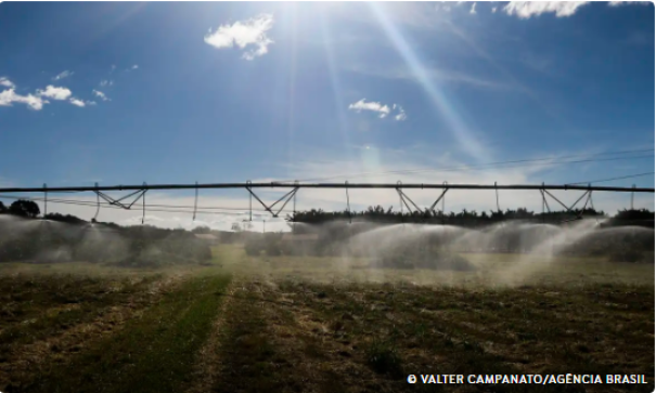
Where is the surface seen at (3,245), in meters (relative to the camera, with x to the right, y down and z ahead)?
(-40.33, 6.07, 51.94)

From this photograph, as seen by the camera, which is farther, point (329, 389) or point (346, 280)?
point (346, 280)

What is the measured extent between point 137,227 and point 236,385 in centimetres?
6858

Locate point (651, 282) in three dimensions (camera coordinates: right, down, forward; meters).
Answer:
(31.22, 8.28, 40.34)

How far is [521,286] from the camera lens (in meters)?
37.1

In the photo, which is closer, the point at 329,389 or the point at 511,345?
the point at 329,389

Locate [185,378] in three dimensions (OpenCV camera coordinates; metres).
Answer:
(-4.36, 5.59, 12.82)

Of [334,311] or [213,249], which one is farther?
[213,249]

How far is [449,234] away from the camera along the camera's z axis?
219 ft

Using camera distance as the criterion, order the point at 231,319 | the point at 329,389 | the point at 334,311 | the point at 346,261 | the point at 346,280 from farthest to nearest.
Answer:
1. the point at 346,261
2. the point at 346,280
3. the point at 334,311
4. the point at 231,319
5. the point at 329,389

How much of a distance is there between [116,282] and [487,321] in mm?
29866

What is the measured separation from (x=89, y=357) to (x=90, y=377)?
2.40m

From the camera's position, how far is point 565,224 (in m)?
54.7

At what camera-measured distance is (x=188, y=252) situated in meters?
66.2

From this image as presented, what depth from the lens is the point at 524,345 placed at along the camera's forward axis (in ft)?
57.5

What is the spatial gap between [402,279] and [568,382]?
31.1 m

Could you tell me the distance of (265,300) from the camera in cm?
2995

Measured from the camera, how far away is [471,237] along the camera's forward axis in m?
66.1

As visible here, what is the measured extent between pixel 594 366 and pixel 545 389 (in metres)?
3.42

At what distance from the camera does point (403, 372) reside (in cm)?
1413

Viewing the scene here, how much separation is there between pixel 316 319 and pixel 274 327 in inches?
145

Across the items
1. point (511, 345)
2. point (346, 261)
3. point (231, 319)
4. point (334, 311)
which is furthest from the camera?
point (346, 261)

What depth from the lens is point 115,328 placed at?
66.5 ft
